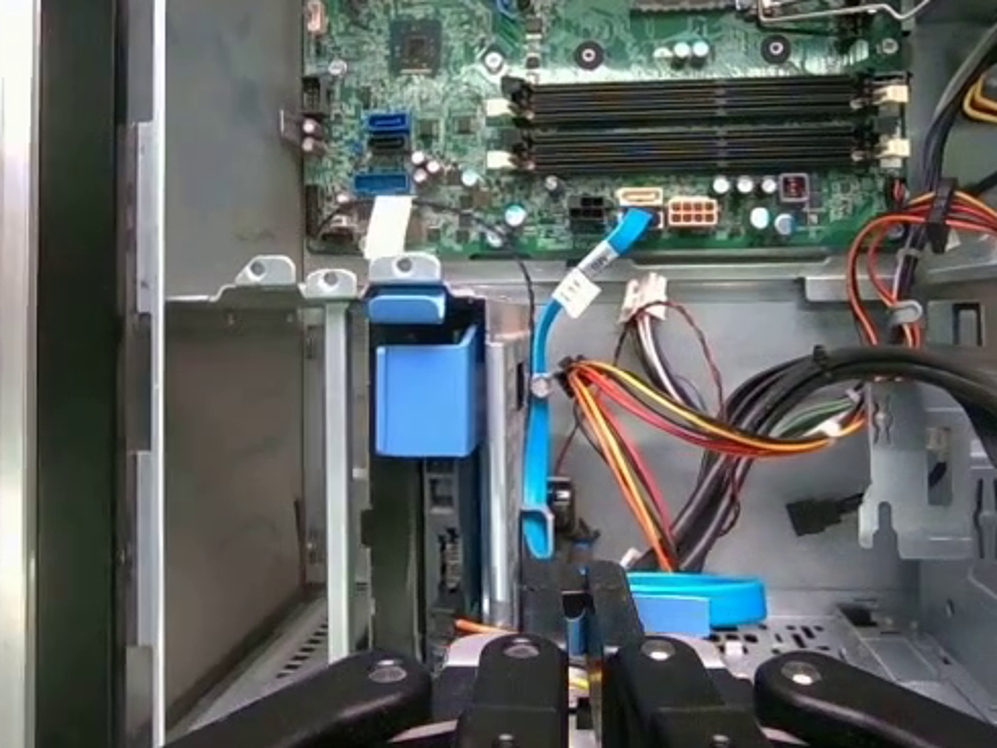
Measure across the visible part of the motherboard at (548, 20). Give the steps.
Real size ≈ 24.2 cm
Edge pixels: (306, 20), (904, 20)
Size in the image = 904 - 306 = 598 px
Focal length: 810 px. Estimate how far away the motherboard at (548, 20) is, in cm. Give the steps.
Distance from the camera = focal length · real size / size in the image = 810 · 24.2 / 598 = 32.8 cm
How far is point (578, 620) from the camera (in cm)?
14.6
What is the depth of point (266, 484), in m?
0.30
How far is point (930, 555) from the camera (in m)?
0.27
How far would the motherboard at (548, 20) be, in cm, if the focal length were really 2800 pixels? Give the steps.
Distance from the camera = focal length · real size / size in the image = 2800 · 24.2 / 598 = 113.3 cm
